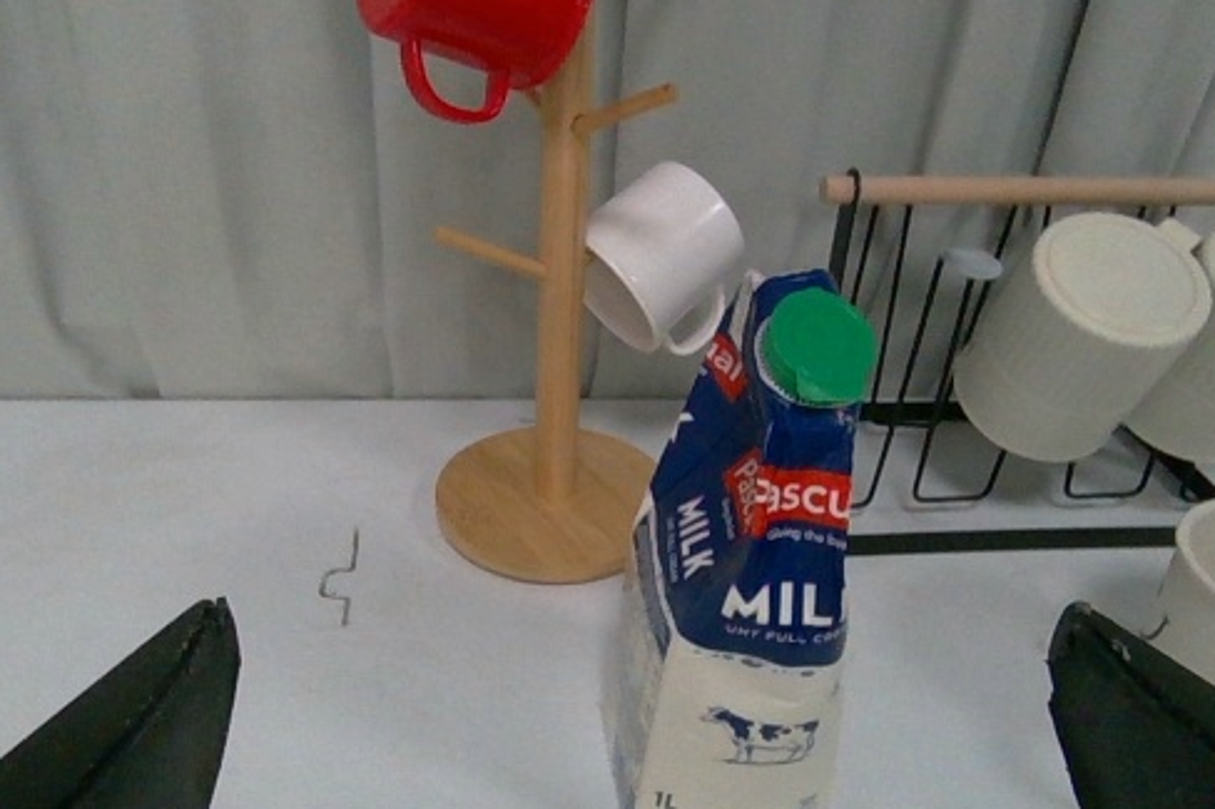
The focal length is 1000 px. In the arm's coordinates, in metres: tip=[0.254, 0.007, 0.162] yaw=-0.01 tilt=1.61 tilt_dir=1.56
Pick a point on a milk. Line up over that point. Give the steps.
Milk: pixel (745, 573)
Where the gripper would land: below the image
Gap right in the image ≈ 0.056 m
Gap up in the image ≈ 0.151 m
Image right, in the arm's axes = (cos(yaw), sin(yaw)) = (cos(-0.01), sin(-0.01)) = (1.000, -0.010)
Image up, in the arm's axes = (-sin(yaw), cos(yaw)) = (0.010, 1.000)
Move = gap right · image right + gap up · image up = 0.056 · (1.000, -0.010) + 0.151 · (0.010, 1.000) = (0.058, 0.150) m
Goal = tip + move = (0.254, 0.007) + (0.058, 0.150) = (0.312, 0.157) m
Length of the move = √(0.058² + 0.150²) = 0.161 m
Lined up before the move (within 0.02 m)? 0.161 ≥ 0.02, so no
